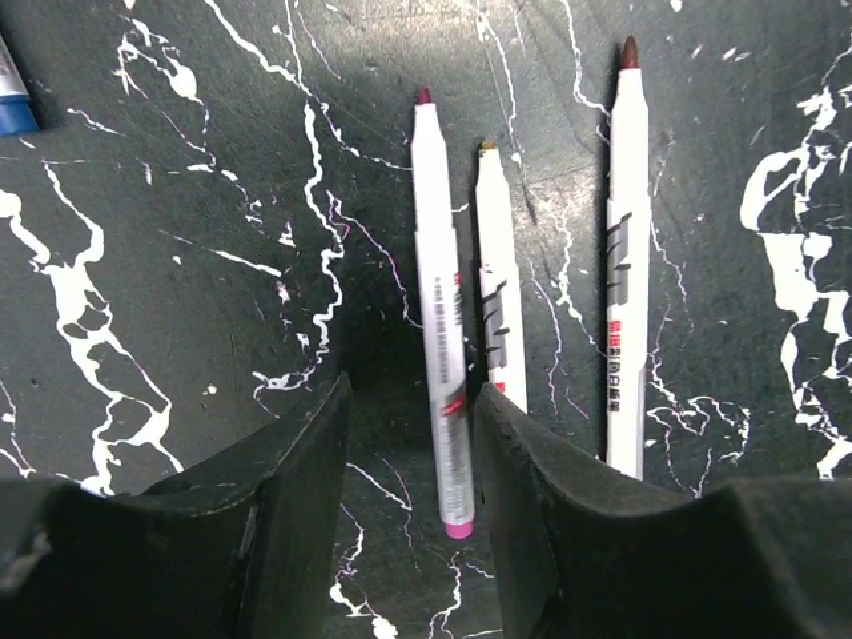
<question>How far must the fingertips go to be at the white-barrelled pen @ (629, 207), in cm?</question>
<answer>7.5 cm</answer>
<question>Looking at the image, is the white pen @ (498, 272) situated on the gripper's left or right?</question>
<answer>Right</answer>
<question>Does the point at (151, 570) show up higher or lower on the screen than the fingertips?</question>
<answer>Lower</answer>
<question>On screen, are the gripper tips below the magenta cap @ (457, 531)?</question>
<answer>No</answer>
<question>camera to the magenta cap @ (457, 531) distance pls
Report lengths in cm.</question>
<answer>17.1 cm</answer>
